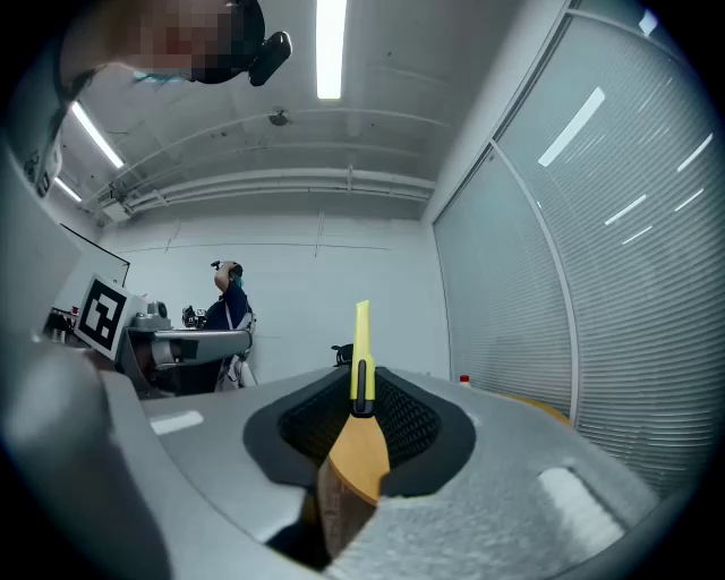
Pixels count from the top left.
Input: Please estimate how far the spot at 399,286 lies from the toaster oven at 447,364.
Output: not in the image
Input: At which pixel can you see the knife, and how far away, in feet?
Output: 363,347, 0.4 ft
